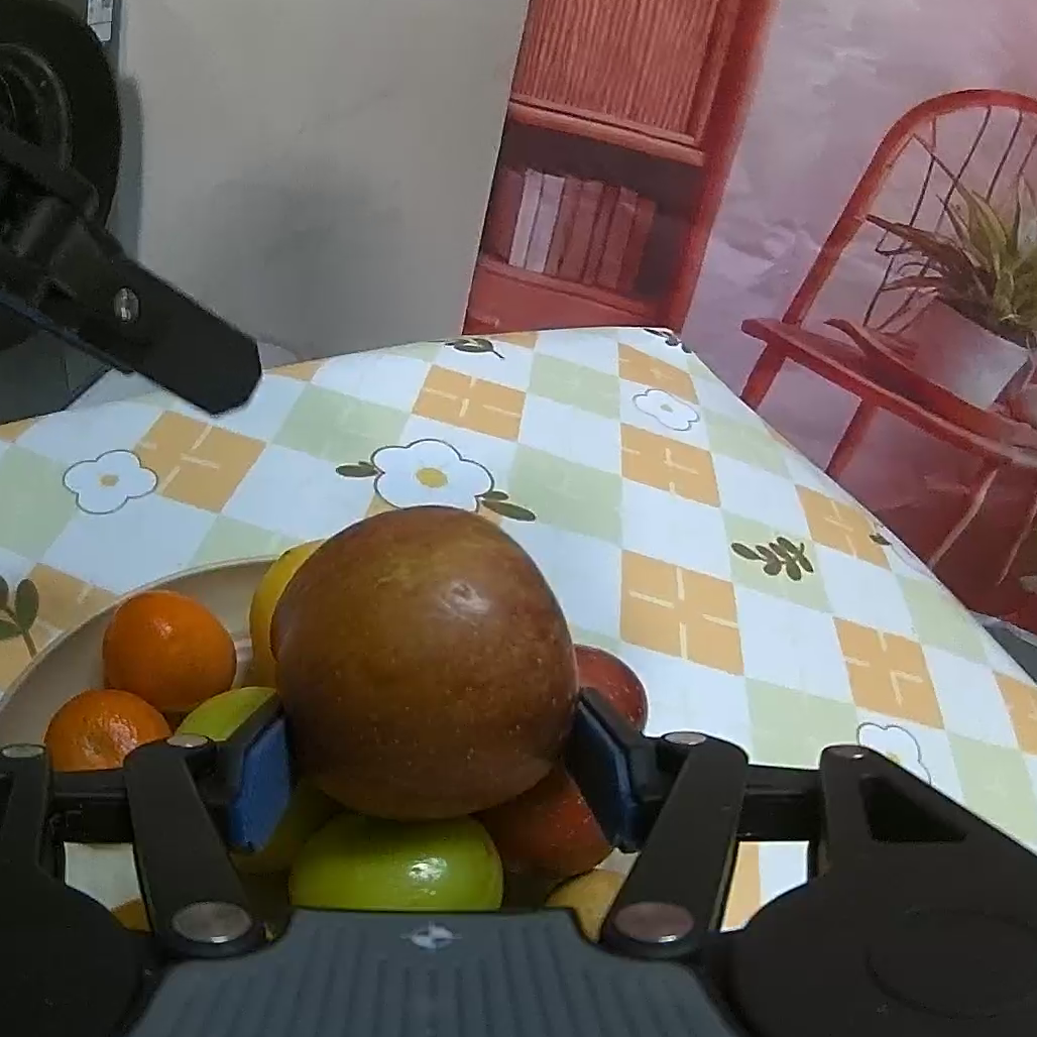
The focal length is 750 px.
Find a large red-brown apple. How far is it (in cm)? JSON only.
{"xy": [422, 641], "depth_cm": 11.2}
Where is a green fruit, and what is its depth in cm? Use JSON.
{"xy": [365, 863], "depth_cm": 14.0}
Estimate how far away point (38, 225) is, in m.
0.086
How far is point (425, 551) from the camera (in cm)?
12.0
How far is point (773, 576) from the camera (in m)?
0.323
